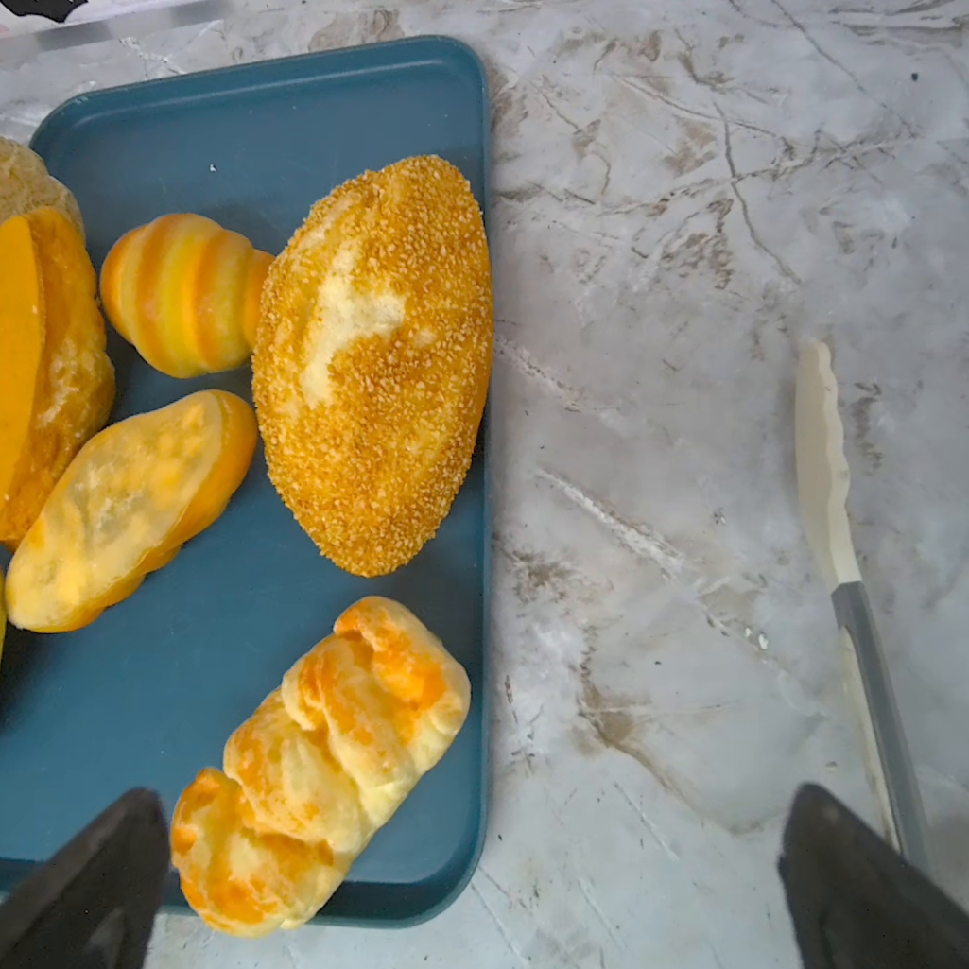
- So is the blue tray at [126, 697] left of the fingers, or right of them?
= left
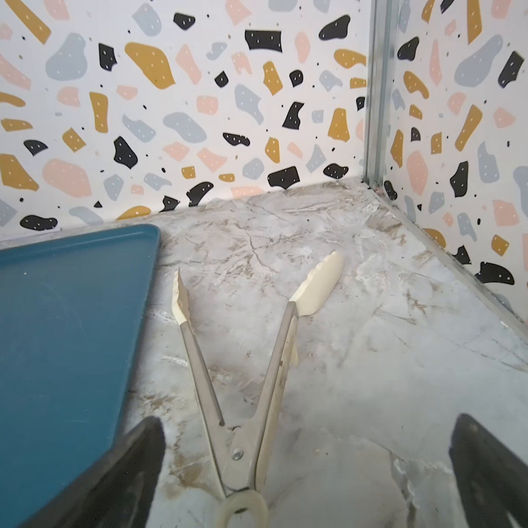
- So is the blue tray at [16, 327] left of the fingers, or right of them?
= left
